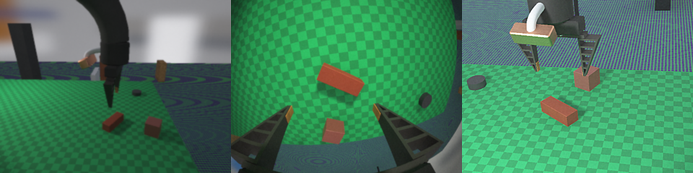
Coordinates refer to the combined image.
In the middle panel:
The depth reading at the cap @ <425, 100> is 23.1 centimeters.
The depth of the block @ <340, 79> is 17.5 centimeters.
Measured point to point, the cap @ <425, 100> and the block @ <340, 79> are 23.4 centimeters apart.
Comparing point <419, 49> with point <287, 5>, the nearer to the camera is point <287, 5>.
